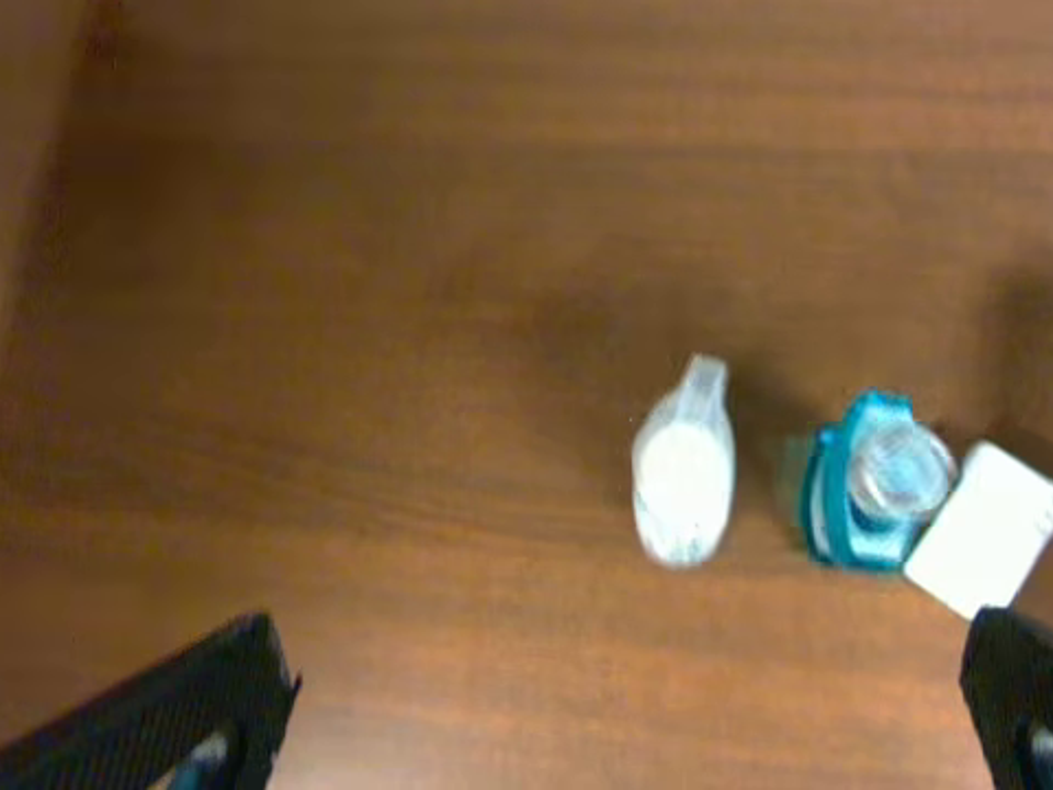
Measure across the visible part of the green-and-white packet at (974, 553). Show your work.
Physical size ≈ 8.8 cm
Edges: (944, 603), (1029, 468)
Size in the image = √((1029 − 944)² + (603 − 468)²) = 160 px
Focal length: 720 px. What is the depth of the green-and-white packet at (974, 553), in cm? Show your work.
Depth = focal length × physical size / size in the image = 720 × 8.8 / 160 = 39.6 cm
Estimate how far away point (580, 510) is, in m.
0.434
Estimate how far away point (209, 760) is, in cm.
8.1
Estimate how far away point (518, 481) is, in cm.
44.2
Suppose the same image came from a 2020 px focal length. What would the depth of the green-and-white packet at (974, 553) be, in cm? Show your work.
Depth = focal length × physical size / size in the image = 2020 × 8.8 / 160 = 111.1 cm
